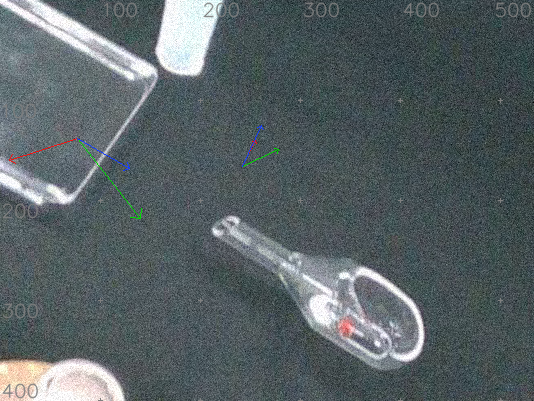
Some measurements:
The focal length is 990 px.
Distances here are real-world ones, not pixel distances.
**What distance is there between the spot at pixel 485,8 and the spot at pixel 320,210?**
8.9 inches

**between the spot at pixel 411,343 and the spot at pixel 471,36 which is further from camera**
the spot at pixel 471,36

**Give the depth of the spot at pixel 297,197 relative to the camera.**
18.8 inches

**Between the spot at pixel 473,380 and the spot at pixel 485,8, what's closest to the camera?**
the spot at pixel 473,380

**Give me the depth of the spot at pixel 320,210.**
18.8 inches

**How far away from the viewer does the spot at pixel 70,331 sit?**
15.5 inches

